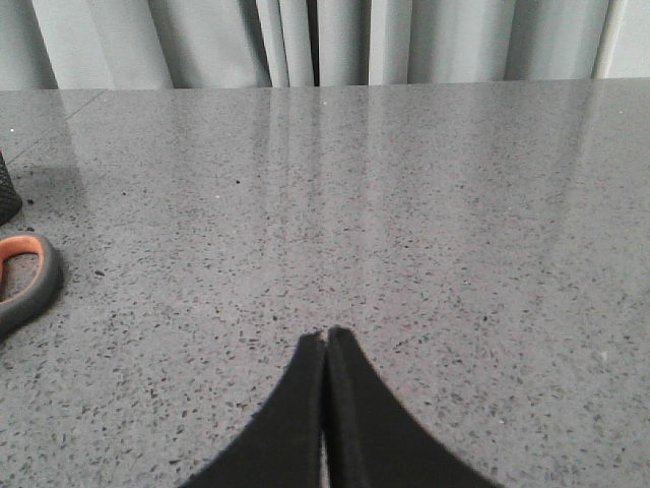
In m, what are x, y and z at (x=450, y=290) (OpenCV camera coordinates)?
(0.060, 0.028, 0.244)

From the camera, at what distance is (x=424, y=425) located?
0.18 meters

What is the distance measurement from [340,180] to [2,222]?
215 millimetres

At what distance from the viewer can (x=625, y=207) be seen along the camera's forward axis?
1.022 ft

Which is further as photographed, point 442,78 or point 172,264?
point 442,78

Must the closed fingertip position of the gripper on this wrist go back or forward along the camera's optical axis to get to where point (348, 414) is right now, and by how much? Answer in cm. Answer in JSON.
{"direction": "back", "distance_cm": 3.9}

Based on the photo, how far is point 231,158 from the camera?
394mm

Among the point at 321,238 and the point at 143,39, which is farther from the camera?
the point at 143,39

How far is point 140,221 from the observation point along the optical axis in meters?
0.31

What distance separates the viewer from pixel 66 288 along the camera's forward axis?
25.0cm

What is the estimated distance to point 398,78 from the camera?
596mm

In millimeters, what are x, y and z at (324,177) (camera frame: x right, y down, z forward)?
(-3, -41, 360)

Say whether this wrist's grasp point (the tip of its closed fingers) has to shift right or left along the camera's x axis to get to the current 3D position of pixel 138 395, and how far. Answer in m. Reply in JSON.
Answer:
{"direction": "left", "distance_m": 0.073}

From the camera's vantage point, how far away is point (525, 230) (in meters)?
0.29

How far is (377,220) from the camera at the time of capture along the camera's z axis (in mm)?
304

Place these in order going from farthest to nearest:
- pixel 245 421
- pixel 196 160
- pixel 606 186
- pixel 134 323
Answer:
pixel 196 160 > pixel 606 186 > pixel 134 323 > pixel 245 421

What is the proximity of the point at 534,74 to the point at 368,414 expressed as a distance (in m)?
0.62

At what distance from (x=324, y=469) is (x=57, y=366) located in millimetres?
124

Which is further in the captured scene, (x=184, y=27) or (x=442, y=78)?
(x=442, y=78)

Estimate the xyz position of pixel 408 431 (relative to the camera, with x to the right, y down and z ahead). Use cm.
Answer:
(1.2, 2.9, 7.3)

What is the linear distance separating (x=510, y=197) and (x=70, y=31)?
1.605 feet

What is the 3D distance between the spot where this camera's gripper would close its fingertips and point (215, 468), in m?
0.05

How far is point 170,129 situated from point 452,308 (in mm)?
326

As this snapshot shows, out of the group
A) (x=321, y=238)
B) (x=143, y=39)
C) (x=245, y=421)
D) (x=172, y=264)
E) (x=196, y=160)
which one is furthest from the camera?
(x=143, y=39)

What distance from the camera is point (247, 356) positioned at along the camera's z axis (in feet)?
0.68

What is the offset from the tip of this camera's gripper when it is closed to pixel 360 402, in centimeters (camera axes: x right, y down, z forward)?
(0.4, -0.4, -3.6)

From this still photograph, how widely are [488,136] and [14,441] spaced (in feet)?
1.25
